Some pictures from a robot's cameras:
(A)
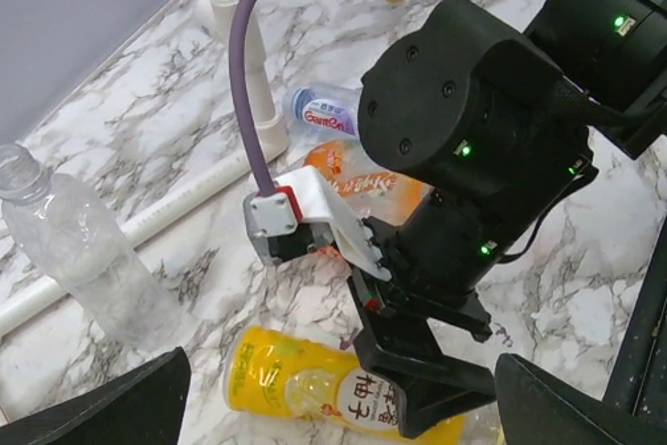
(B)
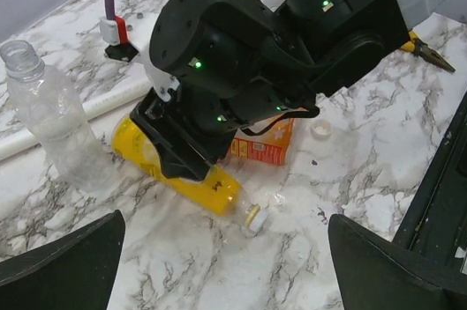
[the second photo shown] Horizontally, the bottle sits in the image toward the left.
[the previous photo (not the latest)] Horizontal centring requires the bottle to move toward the right.
